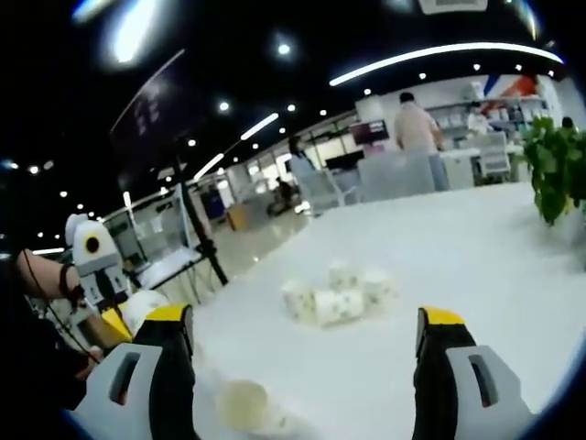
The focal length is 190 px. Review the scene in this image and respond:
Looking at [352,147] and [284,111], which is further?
[352,147]

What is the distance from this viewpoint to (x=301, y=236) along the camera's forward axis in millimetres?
921

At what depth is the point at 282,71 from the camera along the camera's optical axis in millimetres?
2625

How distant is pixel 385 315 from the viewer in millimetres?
305

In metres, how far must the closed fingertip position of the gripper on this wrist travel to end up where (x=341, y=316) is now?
0.227

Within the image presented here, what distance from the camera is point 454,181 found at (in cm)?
207.8

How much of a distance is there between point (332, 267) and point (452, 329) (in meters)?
0.333

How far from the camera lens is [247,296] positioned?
535 millimetres

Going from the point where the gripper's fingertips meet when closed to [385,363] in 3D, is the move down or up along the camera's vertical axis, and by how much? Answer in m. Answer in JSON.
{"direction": "down", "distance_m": 0.149}

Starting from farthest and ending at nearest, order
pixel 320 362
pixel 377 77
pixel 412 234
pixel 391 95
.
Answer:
pixel 391 95, pixel 377 77, pixel 412 234, pixel 320 362

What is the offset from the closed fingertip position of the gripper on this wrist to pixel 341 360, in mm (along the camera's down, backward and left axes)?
(160, -119, -50)

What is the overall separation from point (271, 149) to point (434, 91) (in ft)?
15.678

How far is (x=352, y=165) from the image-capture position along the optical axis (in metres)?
4.831

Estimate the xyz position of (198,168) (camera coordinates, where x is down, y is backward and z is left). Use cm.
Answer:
(-156.7, -479.5, 297.8)

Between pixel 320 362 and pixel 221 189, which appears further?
pixel 221 189

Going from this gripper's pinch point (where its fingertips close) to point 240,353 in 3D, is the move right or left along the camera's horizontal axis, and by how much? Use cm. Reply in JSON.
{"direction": "left", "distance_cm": 13.8}

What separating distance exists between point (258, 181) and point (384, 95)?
13.917 ft

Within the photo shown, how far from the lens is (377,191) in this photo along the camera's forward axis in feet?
3.540

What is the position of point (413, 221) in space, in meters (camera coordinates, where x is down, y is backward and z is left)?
(-0.008, -0.641, -0.408)

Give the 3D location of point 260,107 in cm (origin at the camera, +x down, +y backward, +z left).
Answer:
(-259.4, -374.1, 95.8)

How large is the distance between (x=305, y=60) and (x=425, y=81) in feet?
10.655

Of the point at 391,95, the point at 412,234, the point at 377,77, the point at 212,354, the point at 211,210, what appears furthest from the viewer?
the point at 211,210

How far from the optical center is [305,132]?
530.1 centimetres

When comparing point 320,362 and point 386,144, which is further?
point 386,144

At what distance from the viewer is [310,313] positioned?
1.194 ft

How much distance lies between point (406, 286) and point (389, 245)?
0.693 feet

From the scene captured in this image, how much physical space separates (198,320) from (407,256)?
61.9 centimetres
